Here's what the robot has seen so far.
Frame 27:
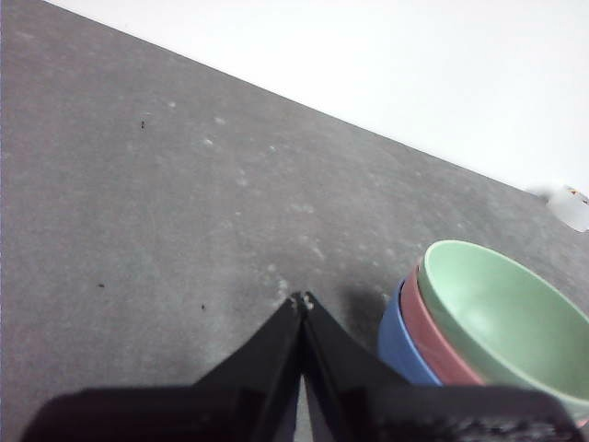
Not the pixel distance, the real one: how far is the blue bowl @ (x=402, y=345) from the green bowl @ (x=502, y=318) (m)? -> 0.135 metres
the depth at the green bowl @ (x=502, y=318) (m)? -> 0.375 metres
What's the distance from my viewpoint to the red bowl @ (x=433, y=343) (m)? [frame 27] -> 0.269 metres
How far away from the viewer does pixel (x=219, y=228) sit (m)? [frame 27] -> 0.409 metres
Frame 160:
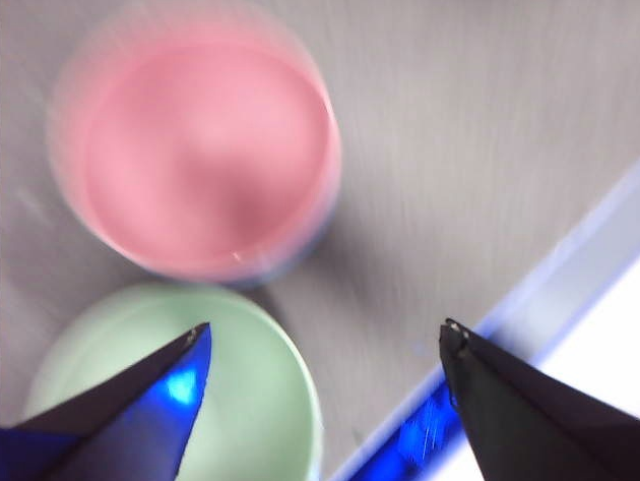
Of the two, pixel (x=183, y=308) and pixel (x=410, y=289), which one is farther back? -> Pixel (x=410, y=289)
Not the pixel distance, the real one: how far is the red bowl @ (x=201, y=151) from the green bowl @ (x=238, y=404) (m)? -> 0.174 metres
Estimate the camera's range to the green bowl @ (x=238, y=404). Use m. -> 0.306 metres
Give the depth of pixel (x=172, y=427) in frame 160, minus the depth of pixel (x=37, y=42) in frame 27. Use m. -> -0.419 metres
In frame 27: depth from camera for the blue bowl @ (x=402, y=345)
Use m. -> 0.294 metres
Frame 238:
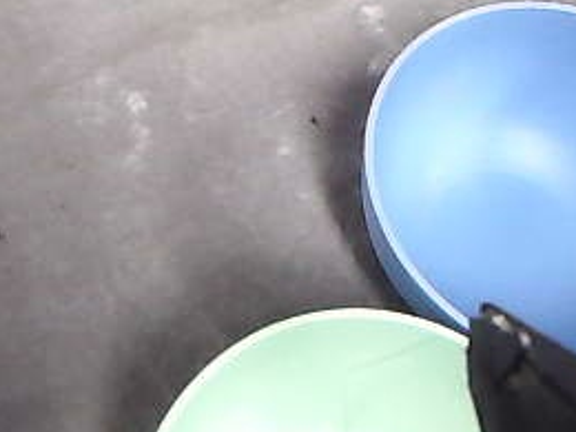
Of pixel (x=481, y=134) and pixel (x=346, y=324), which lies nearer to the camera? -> Pixel (x=346, y=324)
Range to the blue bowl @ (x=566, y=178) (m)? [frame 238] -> 0.450 metres
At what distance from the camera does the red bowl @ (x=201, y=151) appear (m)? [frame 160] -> 0.325 metres
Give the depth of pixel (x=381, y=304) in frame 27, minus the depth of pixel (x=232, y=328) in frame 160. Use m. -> 0.143 metres
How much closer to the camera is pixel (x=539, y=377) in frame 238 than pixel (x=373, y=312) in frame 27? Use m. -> 0.305 metres
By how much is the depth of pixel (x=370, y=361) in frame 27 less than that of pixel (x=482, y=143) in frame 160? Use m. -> 0.280 metres
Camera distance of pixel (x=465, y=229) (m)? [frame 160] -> 0.350 metres
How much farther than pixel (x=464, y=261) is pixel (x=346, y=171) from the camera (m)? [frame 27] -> 0.295 metres
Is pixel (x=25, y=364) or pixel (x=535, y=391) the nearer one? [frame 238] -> Pixel (x=535, y=391)
